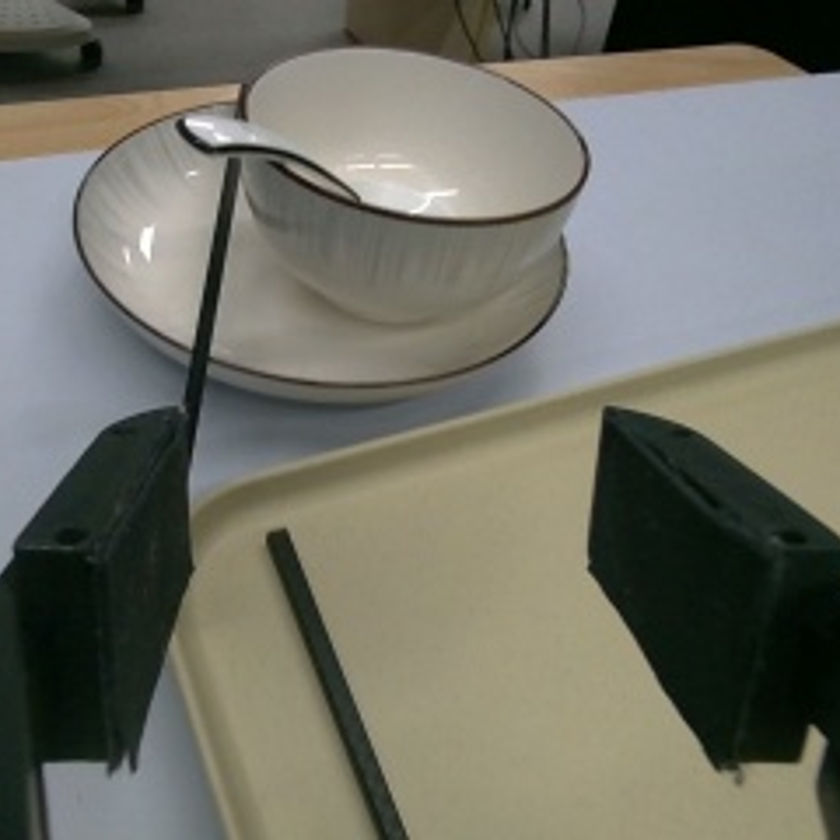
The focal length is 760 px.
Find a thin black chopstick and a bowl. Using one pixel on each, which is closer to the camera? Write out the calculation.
Thin black chopstick: pixel (278, 540), depth ≈ 21.4 cm
Bowl: pixel (456, 152), depth ≈ 28.8 cm
Compare the depths: 21.4 < 28.8
Closer to the camera: thin black chopstick
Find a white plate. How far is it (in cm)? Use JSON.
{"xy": [299, 351], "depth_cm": 26.5}
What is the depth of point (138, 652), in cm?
7.9
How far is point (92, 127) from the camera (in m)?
0.41
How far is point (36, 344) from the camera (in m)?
0.27
